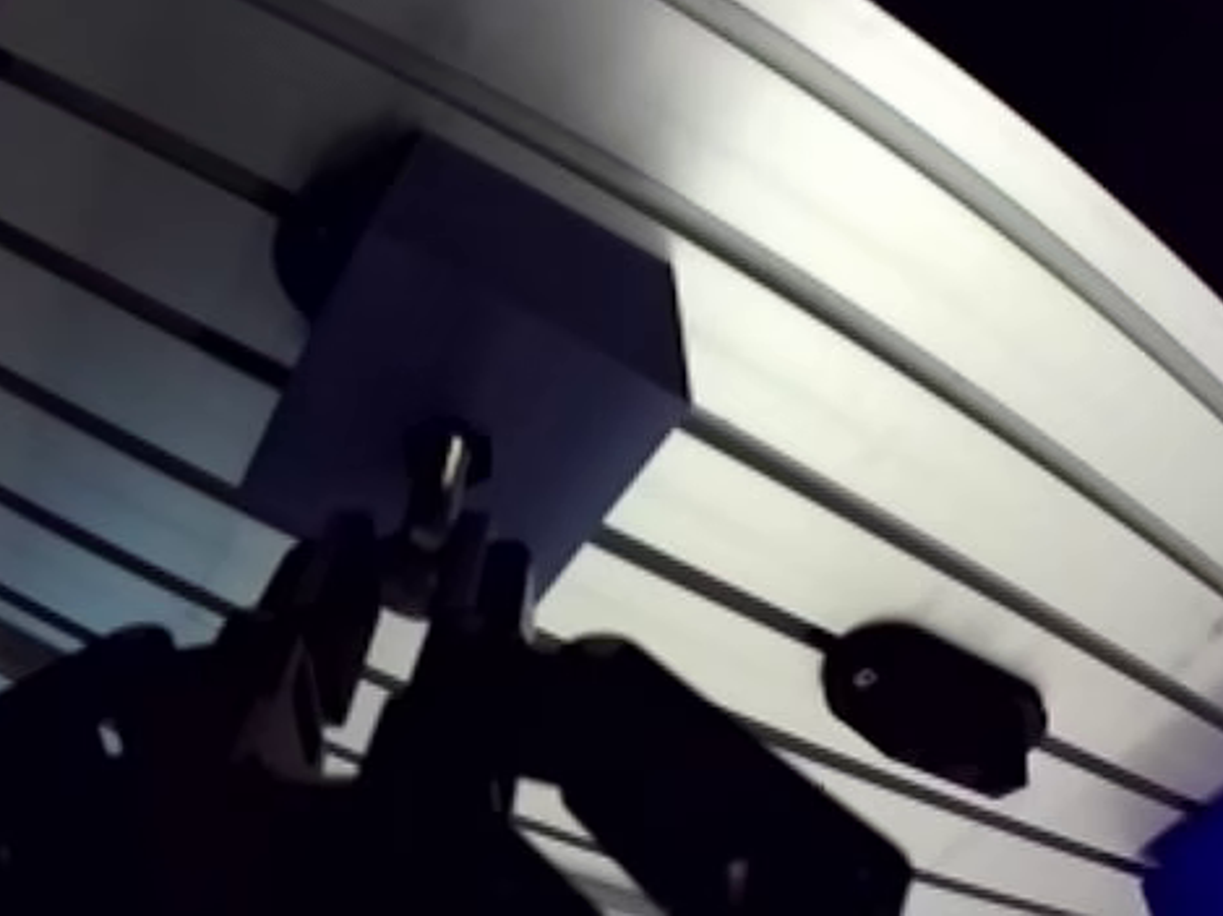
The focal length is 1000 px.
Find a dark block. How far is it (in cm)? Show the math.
Location: (488, 311)
Endpoints: (311, 327), (686, 391)
Size in the image = sqrt((686 - 311)^2 + (391 - 327)^2) = 380 px
Real size: about 7.7 cm
Distance from the camera = focal length * real size / size in the image = 1000 * 7.7 / 380 = 20.3 cm
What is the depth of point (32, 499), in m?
0.309
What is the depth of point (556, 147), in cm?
25.0
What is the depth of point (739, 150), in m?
0.243
